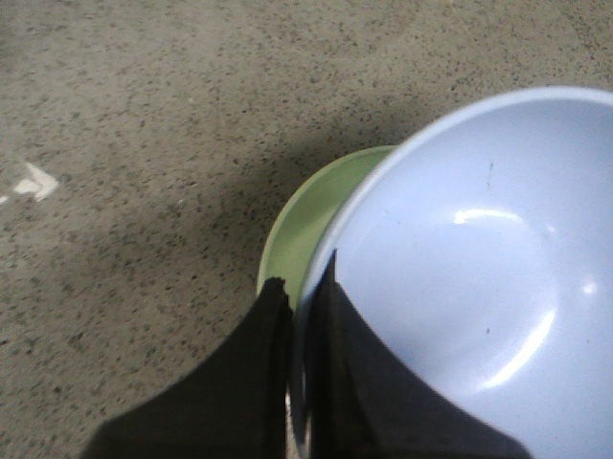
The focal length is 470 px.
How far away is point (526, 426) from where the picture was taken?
16.2 cm

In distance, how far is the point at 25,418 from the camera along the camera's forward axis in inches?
8.50

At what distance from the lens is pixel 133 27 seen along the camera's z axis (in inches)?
10.35

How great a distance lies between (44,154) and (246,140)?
10.3cm

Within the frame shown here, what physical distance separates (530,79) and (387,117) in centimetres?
10.3

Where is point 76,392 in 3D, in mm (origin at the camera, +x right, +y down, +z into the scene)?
(-108, 87, 222)

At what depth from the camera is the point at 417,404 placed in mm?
70

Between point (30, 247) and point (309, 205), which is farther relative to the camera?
point (30, 247)

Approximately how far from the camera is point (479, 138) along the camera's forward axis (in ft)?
0.455

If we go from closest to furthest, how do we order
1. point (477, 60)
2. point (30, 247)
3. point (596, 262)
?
point (596, 262)
point (30, 247)
point (477, 60)

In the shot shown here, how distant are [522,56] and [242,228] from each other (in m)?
0.214

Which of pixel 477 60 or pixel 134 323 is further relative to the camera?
pixel 477 60

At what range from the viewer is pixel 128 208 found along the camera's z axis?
244 millimetres

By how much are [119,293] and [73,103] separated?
10.2cm

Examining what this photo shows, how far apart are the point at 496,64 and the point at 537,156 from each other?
0.182 m

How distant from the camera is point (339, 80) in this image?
0.922 ft

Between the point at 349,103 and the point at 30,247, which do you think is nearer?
the point at 30,247

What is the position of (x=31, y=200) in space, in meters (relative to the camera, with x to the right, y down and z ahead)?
(-0.137, -0.004, 0.235)

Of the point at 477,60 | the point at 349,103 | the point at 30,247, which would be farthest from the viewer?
the point at 477,60

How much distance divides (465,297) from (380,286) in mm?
33

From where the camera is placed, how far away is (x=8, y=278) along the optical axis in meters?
0.226

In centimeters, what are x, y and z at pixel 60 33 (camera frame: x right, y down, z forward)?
(-13.2, -9.4, 25.5)

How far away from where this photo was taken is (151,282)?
0.784 feet
